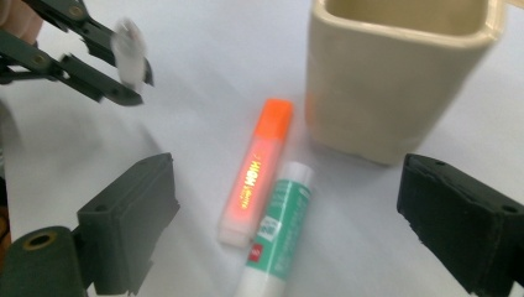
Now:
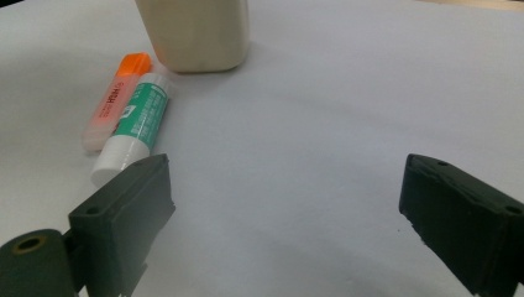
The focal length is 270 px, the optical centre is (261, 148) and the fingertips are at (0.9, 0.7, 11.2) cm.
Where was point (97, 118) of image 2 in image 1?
[233, 208]
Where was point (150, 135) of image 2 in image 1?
[289, 265]
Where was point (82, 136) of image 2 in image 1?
[217, 228]
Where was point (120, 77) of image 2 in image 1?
[260, 140]
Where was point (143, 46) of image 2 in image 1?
[294, 81]
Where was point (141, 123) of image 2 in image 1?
[285, 253]
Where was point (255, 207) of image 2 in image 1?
out of view
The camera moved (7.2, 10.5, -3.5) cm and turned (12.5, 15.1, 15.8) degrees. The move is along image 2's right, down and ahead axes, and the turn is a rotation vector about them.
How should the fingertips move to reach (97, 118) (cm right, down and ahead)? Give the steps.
Match in image 1: (233, 208)
Lens distortion: small
With the camera's turn undone = (233, 208) rotated by (-12.5, -15.1, -15.8) degrees = (182, 296)
Disparity in y = 296 - 118 = 178 px
Pixels from centre = 296 - 148 = 148 px
Depth = (focal length * move down - pixels from centre * move ahead) / disparity = (270 * 10.5 - 148 * (-3.5)) / 178 = (2835 - (-518)) / 178 = 3353 / 178 = 18.8 cm
Right of the camera = (x - centre x) * depth / focal length = (97 - 261) * 18.8 / 270 = -11.4 cm
Down from the camera = (y - centre y) * depth / focal length = (118 - 148) * 18.8 / 270 = -2.1 cm
Offset = (right, down, depth) - fingertips = (-11.4, -2.1, 18.8) - (0.9, 0.7, 11.2) = (-12.3, -2.8, 7.6) cm
Would closing now pinch that exact spot? no
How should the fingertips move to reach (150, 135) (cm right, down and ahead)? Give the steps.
Match in image 1: (289, 265)
Lens distortion: small
With the camera's turn undone = (289, 265) rotated by (-12.5, -15.1, -15.8) degrees = (261, 338)
Disparity in y = 338 - 135 = 203 px
Pixels from centre = 338 - 148 = 190 px
Depth = (focal length * move down - pixels from centre * move ahead) / disparity = (270 * 10.5 - 190 * (-3.5)) / 203 = (2835 - (-665)) / 203 = 3500 / 203 = 17.2 cm
Right of the camera = (x - centre x) * depth / focal length = (150 - 261) * 17.2 / 270 = -7.1 cm
Down from the camera = (y - centre y) * depth / focal length = (135 - 148) * 17.2 / 270 = -0.8 cm
Offset = (right, down, depth) - fingertips = (-7.1, -0.8, 17.2) - (0.9, 0.7, 11.2) = (-8.0, -1.5, 6.0) cm
Would closing now pinch that exact spot? no
